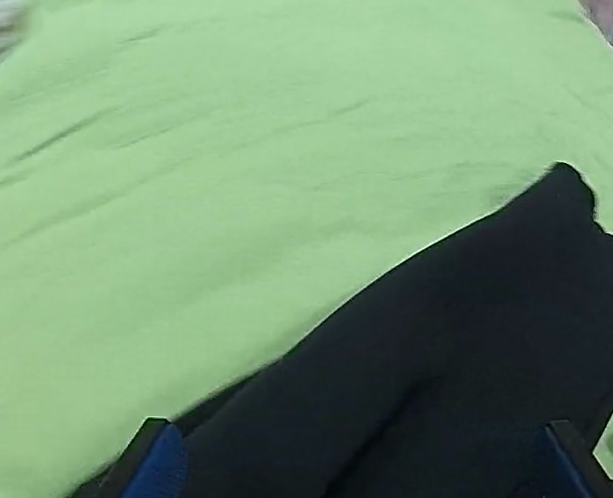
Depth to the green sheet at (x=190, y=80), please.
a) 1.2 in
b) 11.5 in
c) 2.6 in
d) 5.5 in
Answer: b
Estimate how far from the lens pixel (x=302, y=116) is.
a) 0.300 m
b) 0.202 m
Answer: a
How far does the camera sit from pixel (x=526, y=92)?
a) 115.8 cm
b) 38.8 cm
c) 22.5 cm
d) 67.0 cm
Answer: b
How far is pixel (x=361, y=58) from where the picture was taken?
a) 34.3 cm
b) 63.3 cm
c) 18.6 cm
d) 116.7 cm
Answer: a
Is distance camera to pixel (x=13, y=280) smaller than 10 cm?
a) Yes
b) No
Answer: b
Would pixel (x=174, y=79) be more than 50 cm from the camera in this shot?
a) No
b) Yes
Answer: a
